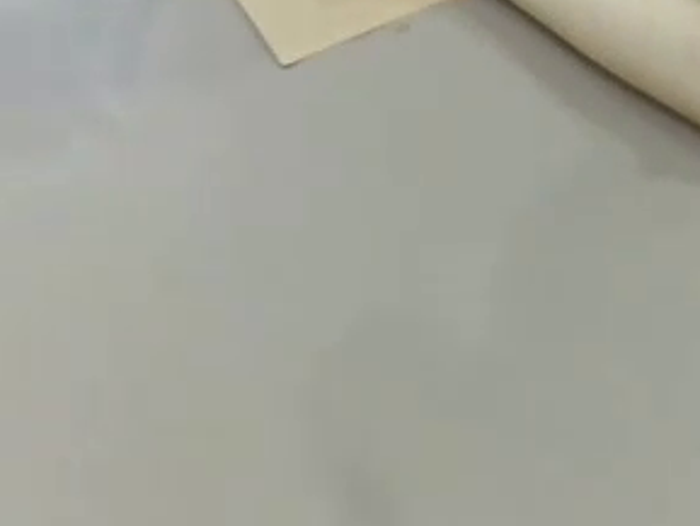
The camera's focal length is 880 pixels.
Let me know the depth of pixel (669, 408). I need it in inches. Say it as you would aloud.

eighteen inches

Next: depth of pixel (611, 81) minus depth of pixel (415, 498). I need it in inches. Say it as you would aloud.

five inches

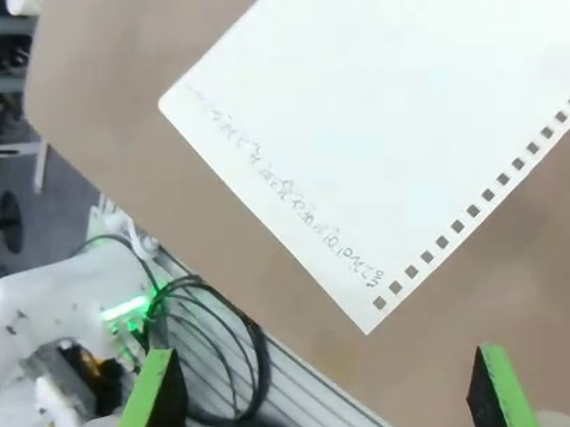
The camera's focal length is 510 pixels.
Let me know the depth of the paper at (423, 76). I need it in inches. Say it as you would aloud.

eight inches

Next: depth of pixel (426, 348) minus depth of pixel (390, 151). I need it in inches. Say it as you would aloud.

seven inches

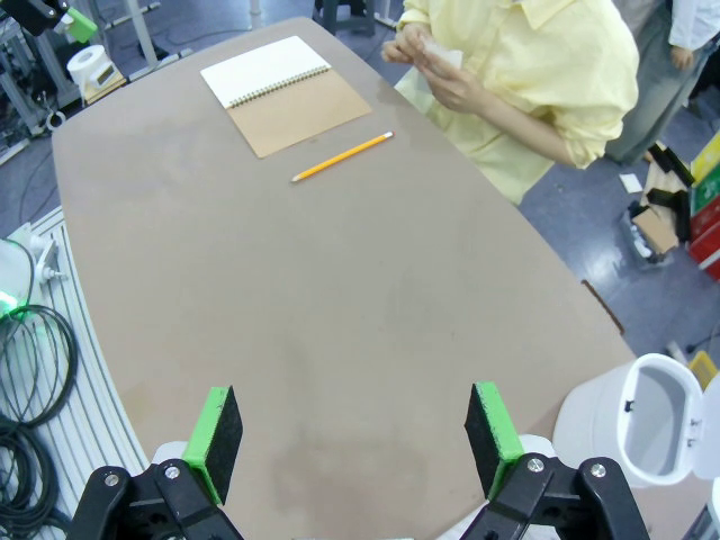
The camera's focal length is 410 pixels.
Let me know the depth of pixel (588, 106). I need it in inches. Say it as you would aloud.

twenty-one inches

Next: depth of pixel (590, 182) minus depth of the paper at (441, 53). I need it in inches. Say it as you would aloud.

fifty inches

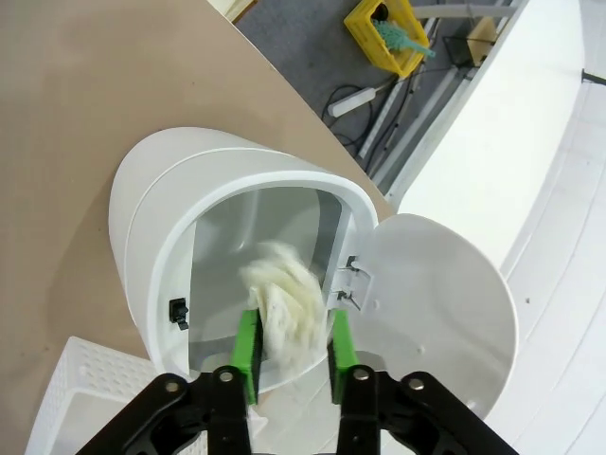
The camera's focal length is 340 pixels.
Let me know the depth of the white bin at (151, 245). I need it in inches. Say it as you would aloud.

five inches

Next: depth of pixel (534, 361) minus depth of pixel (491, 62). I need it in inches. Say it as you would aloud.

twenty-one inches

